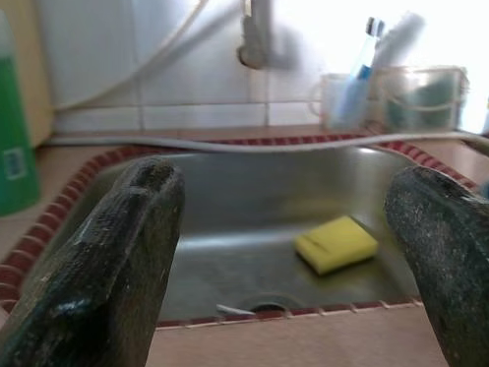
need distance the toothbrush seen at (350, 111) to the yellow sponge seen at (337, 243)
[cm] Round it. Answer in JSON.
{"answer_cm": 19}
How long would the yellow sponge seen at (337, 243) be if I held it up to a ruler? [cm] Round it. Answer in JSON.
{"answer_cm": 10}
